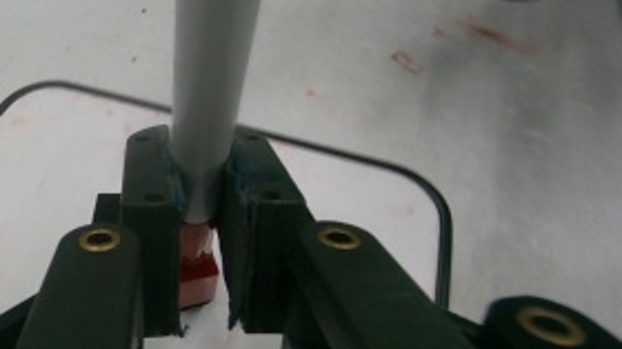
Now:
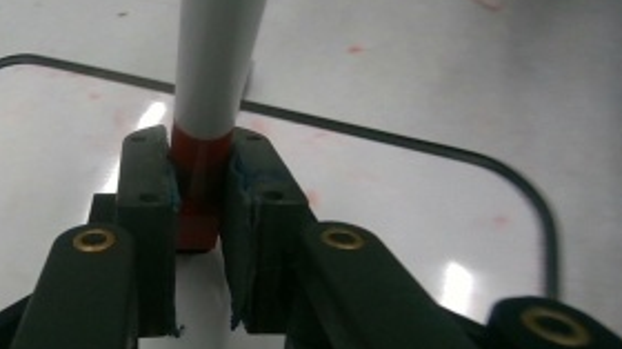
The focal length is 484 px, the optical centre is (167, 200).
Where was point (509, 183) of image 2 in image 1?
[423, 190]
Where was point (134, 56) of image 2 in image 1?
[141, 88]
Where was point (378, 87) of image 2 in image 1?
[327, 120]
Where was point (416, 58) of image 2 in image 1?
[357, 102]
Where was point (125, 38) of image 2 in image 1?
[135, 76]
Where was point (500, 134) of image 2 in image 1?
[417, 156]
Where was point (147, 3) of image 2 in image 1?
[154, 52]
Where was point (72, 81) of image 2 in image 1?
[92, 102]
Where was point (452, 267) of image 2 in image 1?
hidden
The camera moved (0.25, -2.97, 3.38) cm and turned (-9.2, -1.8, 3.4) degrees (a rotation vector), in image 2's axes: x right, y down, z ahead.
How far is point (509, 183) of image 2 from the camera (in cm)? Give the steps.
Match in image 1: (423, 190)
Lens distortion: small
Corrected for the turn = (423, 190) rotated by (9.2, 1.8, -3.4) degrees = (445, 94)
Disparity in y = 94 - 183 = -89 px
Pixels from centre = 94 - 200 = -106 px
Depth = (focal length * move down - pixels from centre * move ahead) / disparity = (484 * (-2.97) - (-106) * 3.38) / (-89) = (-1437.48 - (-358.28)) / (-89) = -1079.2 / (-89) = 12.1 cm
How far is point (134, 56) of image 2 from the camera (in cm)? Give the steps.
Match in image 1: (141, 88)
Lens distortion: small
Corrected for the turn = (141, 88) rotated by (9.2, 1.8, -3.4) degrees = (146, 4)
Disparity in y = 4 - 56 = -52 px
Pixels from centre = 4 - 200 = -196 px
Depth = (focal length * move down - pixels from centre * move ahead) / disparity = (484 * (-2.97) - (-196) * 3.38) / (-52) = (-1437.48 - (-662.48)) / (-52) = -775 / (-52) = 14.9 cm
